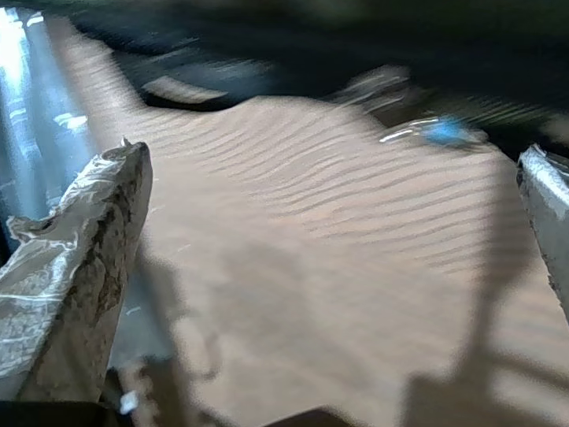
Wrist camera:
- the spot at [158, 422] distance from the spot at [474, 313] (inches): 22.9
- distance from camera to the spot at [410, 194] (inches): 11.6
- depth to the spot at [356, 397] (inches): 15.9
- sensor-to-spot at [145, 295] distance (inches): 22.8
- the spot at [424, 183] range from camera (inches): 11.2
